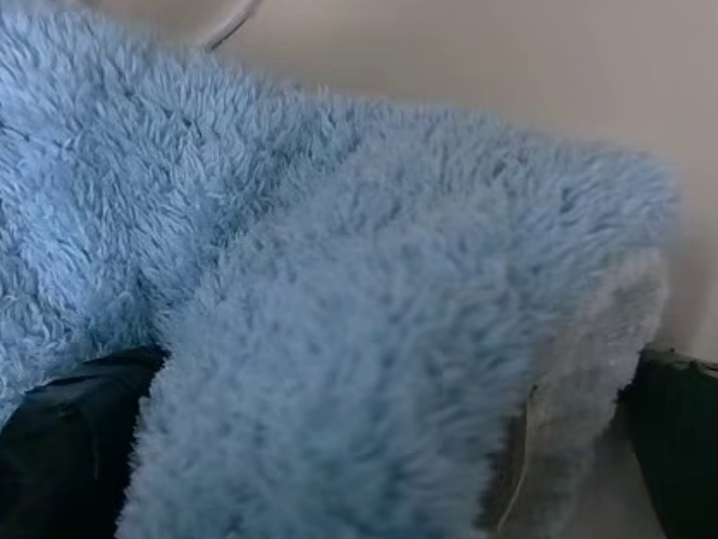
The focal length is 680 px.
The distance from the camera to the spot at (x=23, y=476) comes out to 6 cm.
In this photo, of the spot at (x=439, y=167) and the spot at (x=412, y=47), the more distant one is the spot at (x=412, y=47).
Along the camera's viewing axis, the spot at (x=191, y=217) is 9 cm out.
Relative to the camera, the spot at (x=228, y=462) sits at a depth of 6 cm.
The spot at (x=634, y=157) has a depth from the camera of 8 cm.
